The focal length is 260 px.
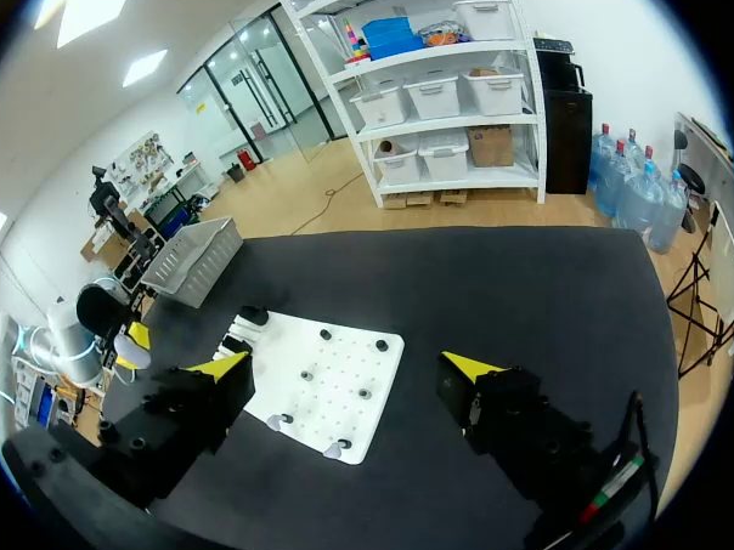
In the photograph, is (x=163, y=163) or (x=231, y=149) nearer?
(x=163, y=163)

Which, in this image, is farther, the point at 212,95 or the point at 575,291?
the point at 212,95

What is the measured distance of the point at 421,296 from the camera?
12.85 inches

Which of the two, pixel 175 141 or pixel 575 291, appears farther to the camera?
pixel 175 141

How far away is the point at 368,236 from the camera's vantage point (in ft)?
1.460

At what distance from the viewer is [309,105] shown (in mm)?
2985

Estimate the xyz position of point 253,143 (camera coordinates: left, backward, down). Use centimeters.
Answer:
(195.1, -372.4, -227.4)

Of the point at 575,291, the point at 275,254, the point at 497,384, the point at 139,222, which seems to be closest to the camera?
the point at 497,384

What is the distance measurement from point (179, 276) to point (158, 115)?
457.0 centimetres

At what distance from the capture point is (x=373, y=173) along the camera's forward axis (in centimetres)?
167.8

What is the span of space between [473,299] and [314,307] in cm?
22.5

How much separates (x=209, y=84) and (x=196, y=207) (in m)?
2.207

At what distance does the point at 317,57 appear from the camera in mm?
1030

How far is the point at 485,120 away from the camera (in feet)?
3.576

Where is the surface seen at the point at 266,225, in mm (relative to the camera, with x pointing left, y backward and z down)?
(967, -2326, -480)

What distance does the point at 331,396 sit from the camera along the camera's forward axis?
0.272 m

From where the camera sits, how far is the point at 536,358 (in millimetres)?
220

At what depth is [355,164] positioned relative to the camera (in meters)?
2.533

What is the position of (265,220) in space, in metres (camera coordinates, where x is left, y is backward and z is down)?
(1.019, -2.412, -0.550)

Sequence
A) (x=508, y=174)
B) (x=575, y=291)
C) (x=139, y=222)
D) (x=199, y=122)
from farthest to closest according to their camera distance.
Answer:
(x=199, y=122) → (x=139, y=222) → (x=508, y=174) → (x=575, y=291)

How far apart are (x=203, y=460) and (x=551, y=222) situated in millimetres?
1753

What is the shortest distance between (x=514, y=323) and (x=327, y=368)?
0.747 feet

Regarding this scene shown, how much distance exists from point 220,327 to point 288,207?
86.32 inches
